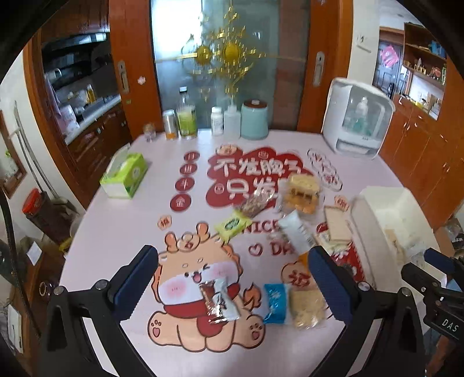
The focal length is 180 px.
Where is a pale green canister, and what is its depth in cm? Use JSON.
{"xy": [254, 119], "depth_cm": 58.4}
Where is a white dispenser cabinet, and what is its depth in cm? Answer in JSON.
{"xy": [358, 124], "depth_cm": 50.8}
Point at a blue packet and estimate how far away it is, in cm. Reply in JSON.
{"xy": [274, 302], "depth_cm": 25.2}
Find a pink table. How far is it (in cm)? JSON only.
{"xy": [121, 232], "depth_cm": 36.7}
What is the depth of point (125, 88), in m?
0.565
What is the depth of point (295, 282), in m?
0.294
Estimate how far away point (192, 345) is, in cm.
21.4
